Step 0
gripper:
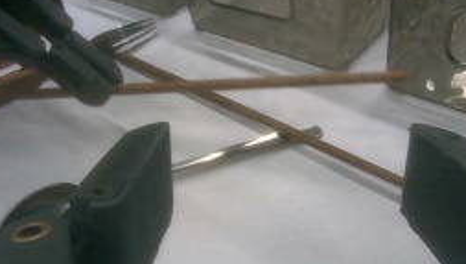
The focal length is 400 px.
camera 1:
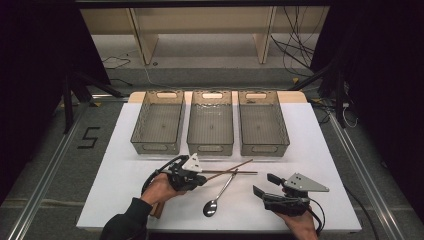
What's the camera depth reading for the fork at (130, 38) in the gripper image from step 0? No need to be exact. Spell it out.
Thirty-five centimetres.

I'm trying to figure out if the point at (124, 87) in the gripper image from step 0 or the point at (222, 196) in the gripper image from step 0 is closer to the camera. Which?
The point at (222, 196) in the gripper image from step 0.

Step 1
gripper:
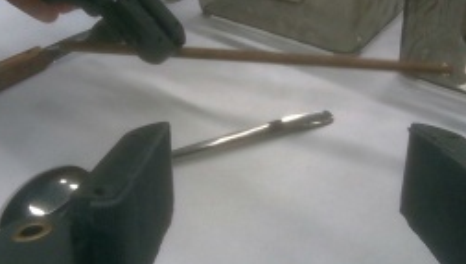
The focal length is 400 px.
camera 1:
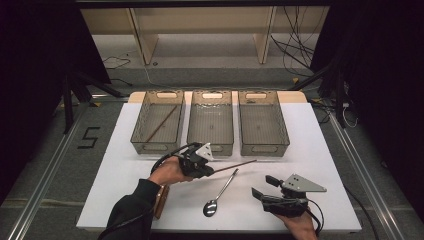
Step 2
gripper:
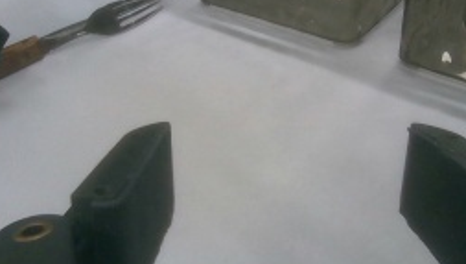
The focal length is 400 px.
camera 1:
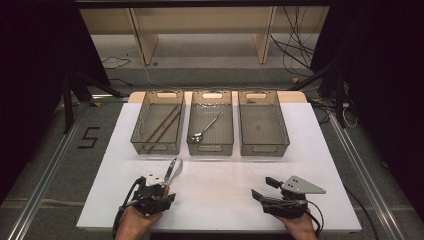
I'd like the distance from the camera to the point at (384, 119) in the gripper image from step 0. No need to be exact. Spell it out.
Twenty-two centimetres.

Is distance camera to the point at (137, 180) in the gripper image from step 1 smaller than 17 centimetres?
Yes.

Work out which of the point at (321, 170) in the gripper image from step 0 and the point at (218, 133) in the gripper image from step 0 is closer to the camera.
The point at (321, 170) in the gripper image from step 0.

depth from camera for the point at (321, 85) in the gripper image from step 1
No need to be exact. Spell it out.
Twenty-four centimetres.

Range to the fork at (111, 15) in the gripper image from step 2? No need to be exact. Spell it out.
Thirty-three centimetres.

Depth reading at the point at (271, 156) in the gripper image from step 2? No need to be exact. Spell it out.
Twenty centimetres.

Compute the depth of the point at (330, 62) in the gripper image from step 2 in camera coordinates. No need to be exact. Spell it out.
Twenty-five centimetres.

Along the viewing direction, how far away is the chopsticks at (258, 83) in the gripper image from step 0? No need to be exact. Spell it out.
Twenty-six centimetres.

